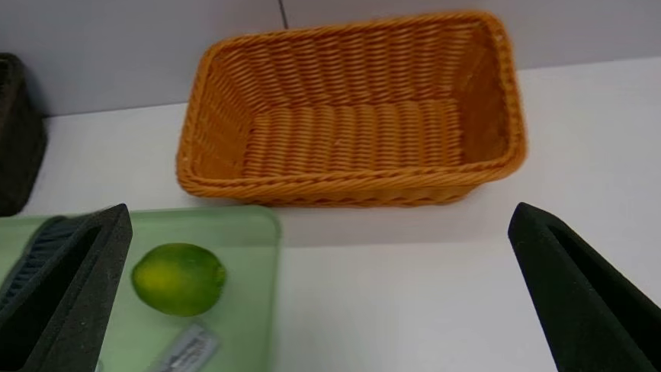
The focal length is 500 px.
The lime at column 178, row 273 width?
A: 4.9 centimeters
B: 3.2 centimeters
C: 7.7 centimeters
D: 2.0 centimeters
C
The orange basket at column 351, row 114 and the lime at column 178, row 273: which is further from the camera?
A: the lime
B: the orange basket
B
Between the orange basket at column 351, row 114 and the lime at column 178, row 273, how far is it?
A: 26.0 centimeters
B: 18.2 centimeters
A
